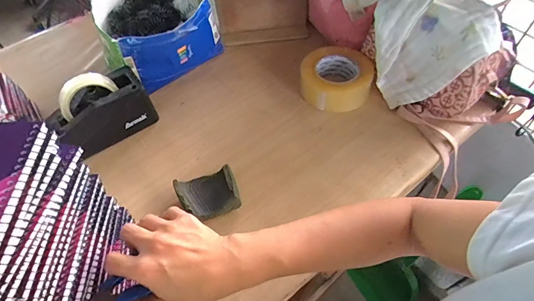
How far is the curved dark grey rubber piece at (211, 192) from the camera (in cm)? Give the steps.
Endpoints: (179, 202), (237, 185)
Physical size ≈ 9.3 cm
Size in the image = √((237 − 179)² + (202 − 185)²) = 60 px
Focal length ≈ 330 px
Depth = focal length × physical size / size in the image = 330 × 9.3 / 60 = 51.2 cm
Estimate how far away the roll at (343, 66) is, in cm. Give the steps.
Endpoints: (299, 79), (373, 79)
Physical size ≈ 13.8 cm
Size in the image = 373 − 299 = 74 px
Depth = focal length × physical size / size in the image = 330 × 13.8 / 74 = 61.5 cm
